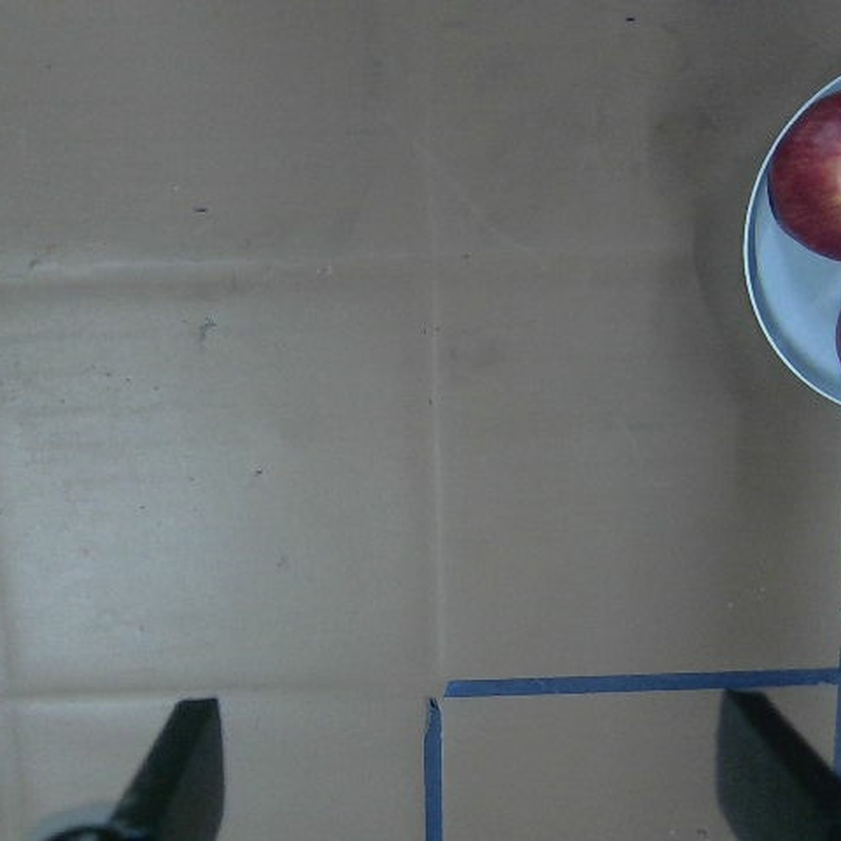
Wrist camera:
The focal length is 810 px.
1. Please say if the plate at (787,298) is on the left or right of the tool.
right
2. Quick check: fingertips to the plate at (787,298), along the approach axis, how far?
about 27.2 cm
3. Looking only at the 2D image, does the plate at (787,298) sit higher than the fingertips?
yes
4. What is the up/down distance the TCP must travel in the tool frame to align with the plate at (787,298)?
up by 9.4 cm
